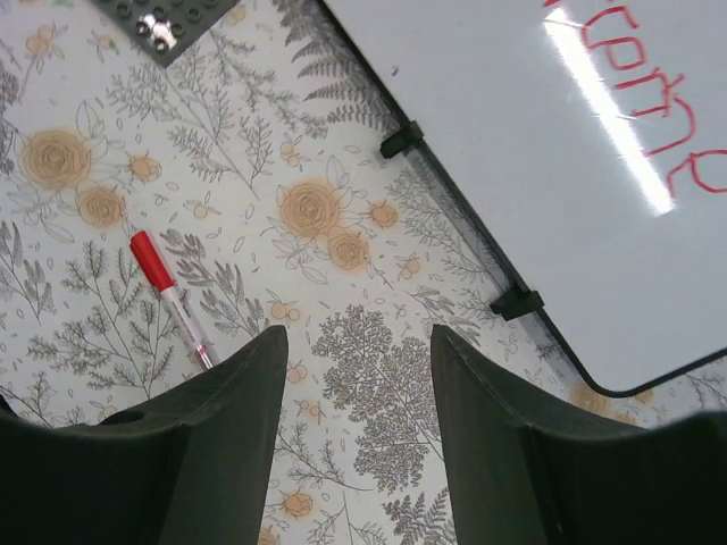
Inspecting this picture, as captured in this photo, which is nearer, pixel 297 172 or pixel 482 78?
pixel 482 78

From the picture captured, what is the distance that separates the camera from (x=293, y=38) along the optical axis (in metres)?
0.333

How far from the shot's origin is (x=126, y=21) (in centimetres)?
30.0

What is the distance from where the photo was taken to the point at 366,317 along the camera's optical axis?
336 mm

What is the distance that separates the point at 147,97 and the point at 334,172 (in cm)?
14.0

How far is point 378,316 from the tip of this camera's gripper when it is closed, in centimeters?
18.9

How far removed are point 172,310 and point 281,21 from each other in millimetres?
227

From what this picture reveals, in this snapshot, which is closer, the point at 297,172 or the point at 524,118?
the point at 524,118

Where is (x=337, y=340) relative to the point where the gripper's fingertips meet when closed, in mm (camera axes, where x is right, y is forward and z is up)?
(-18, 181, -27)

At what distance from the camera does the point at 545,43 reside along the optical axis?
28.5cm

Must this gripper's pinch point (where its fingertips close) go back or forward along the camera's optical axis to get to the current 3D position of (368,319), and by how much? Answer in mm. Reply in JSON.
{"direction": "forward", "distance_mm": 187}

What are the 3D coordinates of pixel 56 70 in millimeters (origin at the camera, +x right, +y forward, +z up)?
(-207, 297, 139)

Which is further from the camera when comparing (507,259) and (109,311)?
(507,259)

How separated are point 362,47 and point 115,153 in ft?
0.615

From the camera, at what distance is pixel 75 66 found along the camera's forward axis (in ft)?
0.983

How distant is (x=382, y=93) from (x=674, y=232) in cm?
22.1

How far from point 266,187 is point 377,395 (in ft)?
0.571

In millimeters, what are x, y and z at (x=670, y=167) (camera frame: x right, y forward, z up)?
(198, 285, 71)

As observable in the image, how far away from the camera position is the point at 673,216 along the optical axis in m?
0.292

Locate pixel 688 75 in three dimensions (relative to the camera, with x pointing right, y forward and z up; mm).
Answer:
(198, 269, 123)

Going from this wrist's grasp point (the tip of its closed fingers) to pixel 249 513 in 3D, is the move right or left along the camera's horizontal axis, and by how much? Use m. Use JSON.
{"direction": "left", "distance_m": 0.024}

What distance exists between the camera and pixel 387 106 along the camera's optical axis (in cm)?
34.5

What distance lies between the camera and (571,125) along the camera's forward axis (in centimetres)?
29.3

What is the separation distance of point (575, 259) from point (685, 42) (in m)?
0.144

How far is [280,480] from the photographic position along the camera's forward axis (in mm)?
317
